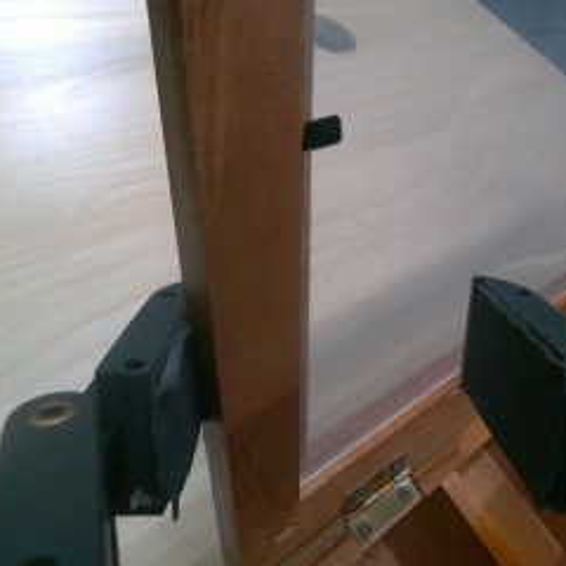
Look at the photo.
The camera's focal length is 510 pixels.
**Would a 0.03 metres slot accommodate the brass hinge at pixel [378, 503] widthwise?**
yes

